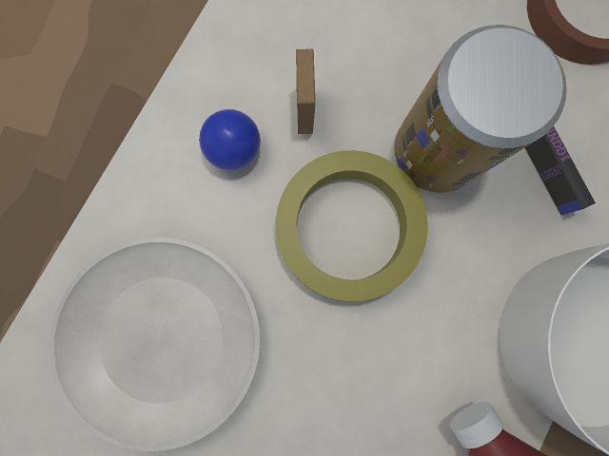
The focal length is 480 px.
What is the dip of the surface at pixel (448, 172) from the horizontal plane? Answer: 90°.
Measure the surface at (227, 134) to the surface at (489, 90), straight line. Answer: 16.3 centimetres.
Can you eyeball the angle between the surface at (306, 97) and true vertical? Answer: 88°.
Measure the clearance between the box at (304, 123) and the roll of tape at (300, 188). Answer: 2.4 centimetres.
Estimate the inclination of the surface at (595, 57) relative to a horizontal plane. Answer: 90°.
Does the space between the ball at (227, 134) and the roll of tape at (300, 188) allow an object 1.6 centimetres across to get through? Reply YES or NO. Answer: YES.
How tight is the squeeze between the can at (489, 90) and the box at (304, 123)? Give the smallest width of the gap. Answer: 6.1 centimetres.
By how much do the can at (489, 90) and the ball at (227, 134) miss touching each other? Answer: 9.8 centimetres.
